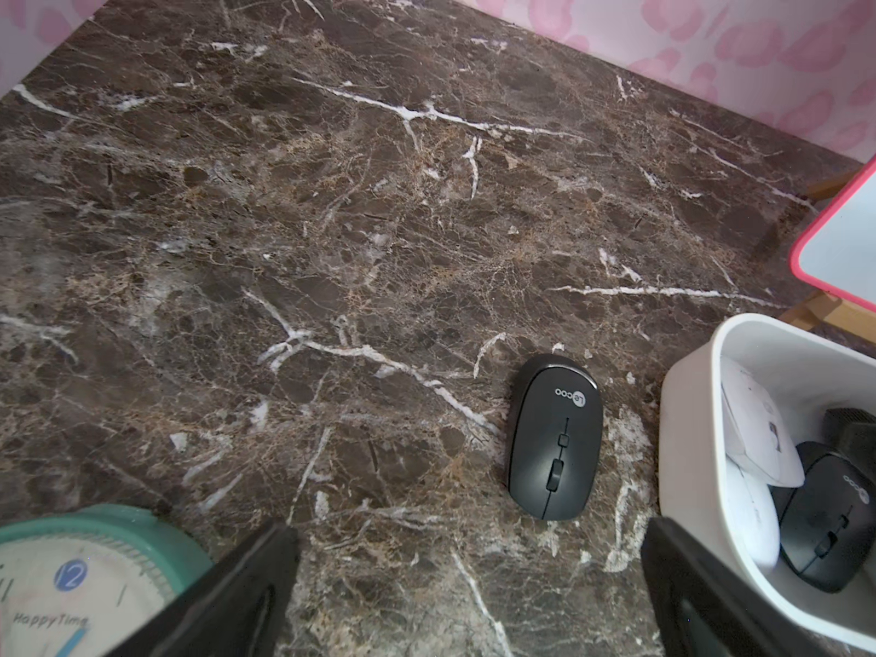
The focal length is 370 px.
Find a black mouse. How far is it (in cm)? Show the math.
Position in the image: (554, 437)
Edge pixels: (505, 429), (601, 445)
Size in the image = √((601 - 505)² + (445 - 429)²) = 97 px
Physical size ≈ 5.9 cm
Depth = focal length · physical size / size in the image = 370 · 5.9 / 97 = 22.5 cm
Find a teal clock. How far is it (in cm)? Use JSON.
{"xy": [53, 575], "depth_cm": 14.5}
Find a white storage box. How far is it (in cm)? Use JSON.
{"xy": [689, 455], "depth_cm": 21.8}
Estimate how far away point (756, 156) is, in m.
0.449
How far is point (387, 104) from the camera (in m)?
0.335
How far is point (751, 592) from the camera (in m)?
0.069
